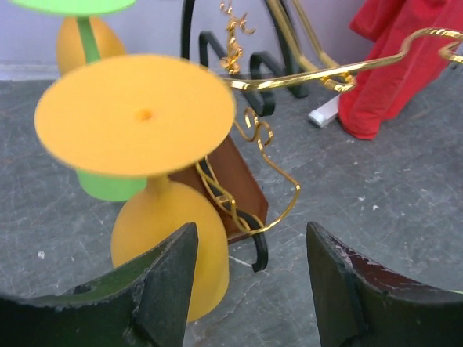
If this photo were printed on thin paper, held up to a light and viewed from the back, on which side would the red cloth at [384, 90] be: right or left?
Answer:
Left
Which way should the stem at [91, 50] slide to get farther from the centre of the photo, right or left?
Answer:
Left
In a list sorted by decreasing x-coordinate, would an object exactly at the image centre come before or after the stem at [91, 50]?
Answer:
Before
